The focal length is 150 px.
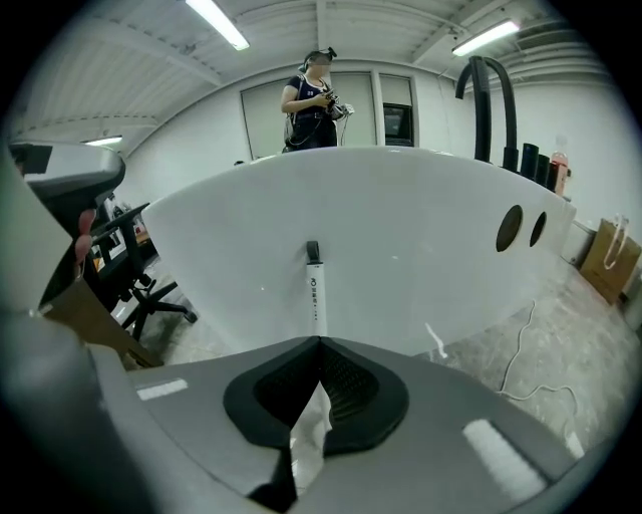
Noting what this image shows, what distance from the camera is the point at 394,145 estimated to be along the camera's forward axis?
236.2 cm

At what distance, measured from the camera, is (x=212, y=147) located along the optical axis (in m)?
2.186

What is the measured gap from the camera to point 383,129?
6.796 feet

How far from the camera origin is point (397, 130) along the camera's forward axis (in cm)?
219.3

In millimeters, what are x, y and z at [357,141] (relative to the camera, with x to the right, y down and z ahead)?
(658, -2178, 2316)

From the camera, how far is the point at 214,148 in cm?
220.6

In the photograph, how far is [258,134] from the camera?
225.8 cm

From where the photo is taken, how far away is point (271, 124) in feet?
7.119

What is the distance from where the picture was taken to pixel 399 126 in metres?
2.155

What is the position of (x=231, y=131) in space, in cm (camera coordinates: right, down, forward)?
(-171.8, -243.7, 208.1)

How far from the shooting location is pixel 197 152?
217.1cm
